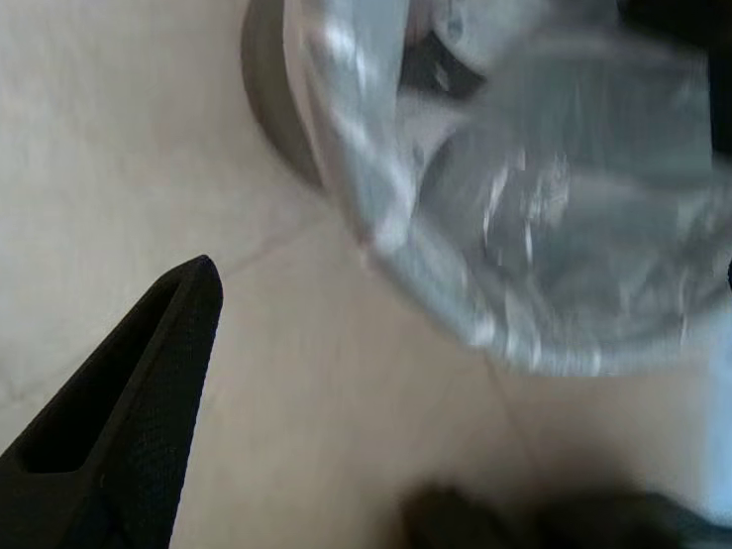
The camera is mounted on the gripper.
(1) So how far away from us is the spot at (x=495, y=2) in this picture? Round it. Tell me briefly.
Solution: It's 30 cm away.
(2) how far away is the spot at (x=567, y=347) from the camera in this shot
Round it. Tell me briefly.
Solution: Approximately 24 cm.
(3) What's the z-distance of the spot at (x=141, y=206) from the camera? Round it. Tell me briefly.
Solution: The camera is 45 cm from the spot at (x=141, y=206).
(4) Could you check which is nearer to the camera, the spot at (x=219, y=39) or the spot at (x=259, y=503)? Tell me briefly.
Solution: I'd say the spot at (x=219, y=39).
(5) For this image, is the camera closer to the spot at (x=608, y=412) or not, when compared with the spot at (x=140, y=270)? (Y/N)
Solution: N.
